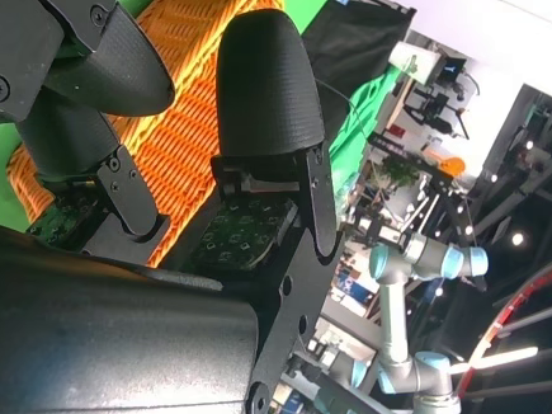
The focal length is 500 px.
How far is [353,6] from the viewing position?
1152 millimetres

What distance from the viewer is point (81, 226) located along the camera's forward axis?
0.383 feet

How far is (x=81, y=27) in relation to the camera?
76 mm

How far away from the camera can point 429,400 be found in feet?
5.598

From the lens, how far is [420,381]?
5.512 feet

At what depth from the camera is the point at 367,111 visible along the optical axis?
118.9 centimetres

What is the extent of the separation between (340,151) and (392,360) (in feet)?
2.831

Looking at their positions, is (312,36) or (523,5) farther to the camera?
(523,5)

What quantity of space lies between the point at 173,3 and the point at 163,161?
15.8 cm

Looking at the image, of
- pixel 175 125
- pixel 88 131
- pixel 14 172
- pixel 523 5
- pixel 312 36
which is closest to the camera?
pixel 88 131

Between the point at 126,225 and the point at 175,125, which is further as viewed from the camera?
the point at 175,125

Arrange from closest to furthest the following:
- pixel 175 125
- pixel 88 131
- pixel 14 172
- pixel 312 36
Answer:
pixel 88 131, pixel 14 172, pixel 175 125, pixel 312 36

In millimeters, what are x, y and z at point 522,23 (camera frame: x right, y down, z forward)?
(1038, -775, 2089)

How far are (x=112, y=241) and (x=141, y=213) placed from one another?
0.011 metres

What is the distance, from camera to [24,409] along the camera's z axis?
5.0cm

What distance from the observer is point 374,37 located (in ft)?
3.740

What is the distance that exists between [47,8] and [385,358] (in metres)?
1.748

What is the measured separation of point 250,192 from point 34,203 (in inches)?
9.71

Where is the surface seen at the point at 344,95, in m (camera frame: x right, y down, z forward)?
(0.150, -0.245, 1.089)

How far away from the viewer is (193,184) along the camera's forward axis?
0.490 metres

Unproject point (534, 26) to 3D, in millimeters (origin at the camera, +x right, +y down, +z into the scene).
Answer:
(1083, -758, 2074)

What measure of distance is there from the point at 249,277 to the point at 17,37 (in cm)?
5.9
